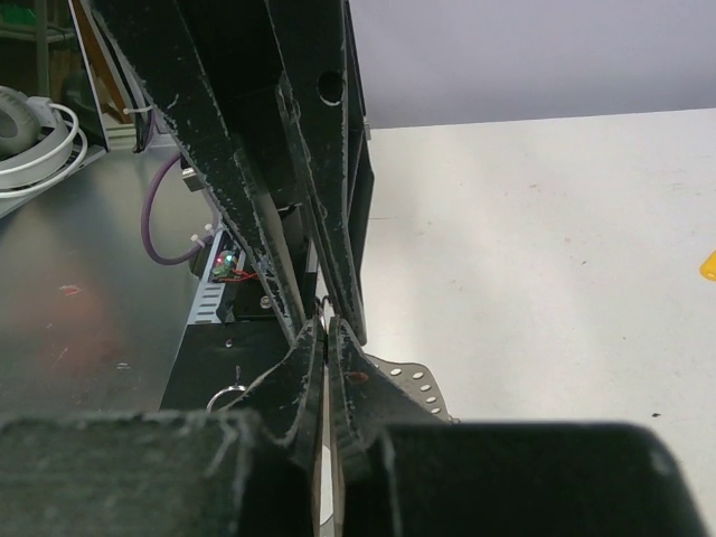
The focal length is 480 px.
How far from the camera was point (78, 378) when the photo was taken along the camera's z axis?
1.430 feet

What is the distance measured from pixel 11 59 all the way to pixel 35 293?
1.614 feet

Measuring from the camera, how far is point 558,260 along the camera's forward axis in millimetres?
506

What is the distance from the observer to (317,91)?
139mm

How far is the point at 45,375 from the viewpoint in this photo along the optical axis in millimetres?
441

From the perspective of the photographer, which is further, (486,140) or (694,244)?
(486,140)

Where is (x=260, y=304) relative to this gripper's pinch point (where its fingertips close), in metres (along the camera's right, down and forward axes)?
(-0.089, 0.017, 0.330)

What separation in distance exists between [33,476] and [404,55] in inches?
29.02

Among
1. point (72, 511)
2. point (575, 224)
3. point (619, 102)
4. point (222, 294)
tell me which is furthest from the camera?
point (619, 102)

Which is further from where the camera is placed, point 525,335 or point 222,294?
point 222,294

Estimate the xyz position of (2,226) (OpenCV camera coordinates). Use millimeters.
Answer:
(-470, -56, 609)

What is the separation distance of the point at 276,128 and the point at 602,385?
1.198ft

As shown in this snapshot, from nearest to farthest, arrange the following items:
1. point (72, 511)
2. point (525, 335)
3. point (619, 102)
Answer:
point (72, 511), point (525, 335), point (619, 102)

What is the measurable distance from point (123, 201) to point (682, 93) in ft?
2.656

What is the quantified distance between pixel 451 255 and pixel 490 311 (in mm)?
82

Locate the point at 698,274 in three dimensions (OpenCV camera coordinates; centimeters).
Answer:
(32.8, 0.6, 48.0)

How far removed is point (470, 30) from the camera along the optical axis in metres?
0.668

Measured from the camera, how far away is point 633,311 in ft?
1.492

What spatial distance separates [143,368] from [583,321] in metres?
0.408

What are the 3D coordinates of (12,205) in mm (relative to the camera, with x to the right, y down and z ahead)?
(-460, -84, 614)

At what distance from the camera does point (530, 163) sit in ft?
2.056

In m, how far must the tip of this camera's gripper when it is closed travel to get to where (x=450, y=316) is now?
0.329

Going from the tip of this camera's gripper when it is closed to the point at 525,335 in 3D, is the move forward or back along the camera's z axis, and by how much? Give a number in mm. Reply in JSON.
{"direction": "forward", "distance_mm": 294}

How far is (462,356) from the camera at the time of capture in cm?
43.0

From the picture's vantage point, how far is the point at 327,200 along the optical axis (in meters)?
0.149

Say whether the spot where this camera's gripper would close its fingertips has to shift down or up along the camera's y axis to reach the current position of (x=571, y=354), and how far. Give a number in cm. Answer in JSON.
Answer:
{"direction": "down", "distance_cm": 5.5}

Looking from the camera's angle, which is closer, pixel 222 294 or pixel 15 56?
pixel 222 294
